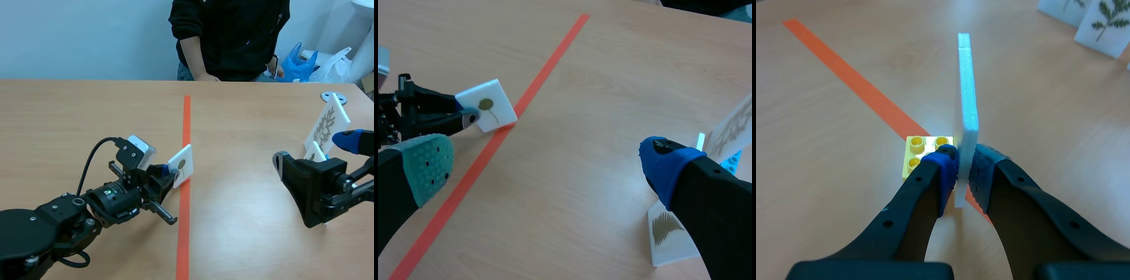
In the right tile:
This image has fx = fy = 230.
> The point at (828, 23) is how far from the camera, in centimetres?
The camera is 31.8 cm from the point at (828, 23).
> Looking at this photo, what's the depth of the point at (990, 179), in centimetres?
10.0 cm, roughly.
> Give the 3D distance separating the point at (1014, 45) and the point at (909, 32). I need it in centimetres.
I'd say 13.9 cm.
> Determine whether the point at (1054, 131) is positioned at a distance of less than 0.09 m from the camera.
Nope.
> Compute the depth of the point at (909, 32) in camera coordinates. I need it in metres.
The depth is 0.302 m.
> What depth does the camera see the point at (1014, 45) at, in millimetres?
I'd estimate 285 mm.
